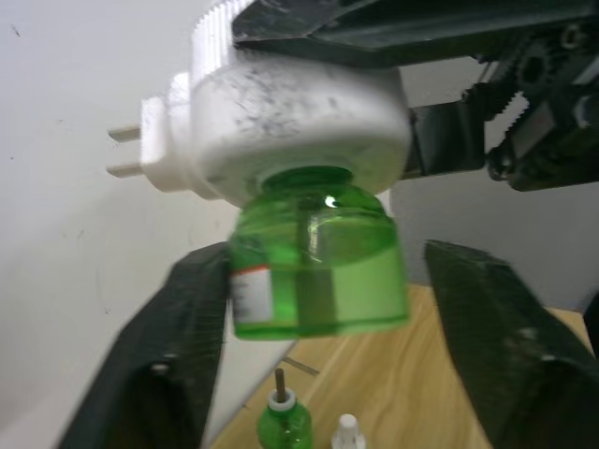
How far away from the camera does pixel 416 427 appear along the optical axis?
0.31 meters

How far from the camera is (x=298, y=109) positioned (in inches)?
2.68

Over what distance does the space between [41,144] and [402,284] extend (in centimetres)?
18.1

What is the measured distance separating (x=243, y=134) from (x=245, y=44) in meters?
0.02

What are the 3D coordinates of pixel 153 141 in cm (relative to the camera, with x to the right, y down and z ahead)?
(-3.5, -2.0, 9.2)

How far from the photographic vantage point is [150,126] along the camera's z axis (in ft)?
0.30

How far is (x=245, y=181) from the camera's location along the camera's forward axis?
8.5cm

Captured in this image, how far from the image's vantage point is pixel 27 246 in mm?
179

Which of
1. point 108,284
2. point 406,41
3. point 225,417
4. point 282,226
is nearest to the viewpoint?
point 406,41

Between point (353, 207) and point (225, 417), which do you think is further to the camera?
point (225, 417)

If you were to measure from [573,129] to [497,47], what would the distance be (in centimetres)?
2.6

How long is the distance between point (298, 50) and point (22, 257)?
7.02 inches

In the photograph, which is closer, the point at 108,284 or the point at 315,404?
the point at 108,284

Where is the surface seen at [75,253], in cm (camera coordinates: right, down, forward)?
(-11.9, 1.7, 19.9)

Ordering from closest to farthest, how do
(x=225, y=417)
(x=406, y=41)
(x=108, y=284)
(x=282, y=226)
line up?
(x=406, y=41), (x=282, y=226), (x=108, y=284), (x=225, y=417)

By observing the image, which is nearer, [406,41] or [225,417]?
[406,41]

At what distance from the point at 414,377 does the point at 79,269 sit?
0.31 m

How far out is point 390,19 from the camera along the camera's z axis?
0.211 feet

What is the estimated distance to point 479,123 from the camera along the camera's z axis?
11.9cm

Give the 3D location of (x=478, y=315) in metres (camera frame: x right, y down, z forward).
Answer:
(0.035, 0.018, 0.071)

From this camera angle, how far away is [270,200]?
0.09 m

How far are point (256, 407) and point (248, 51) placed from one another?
33.5 cm

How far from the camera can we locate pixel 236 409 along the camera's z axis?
0.34 metres
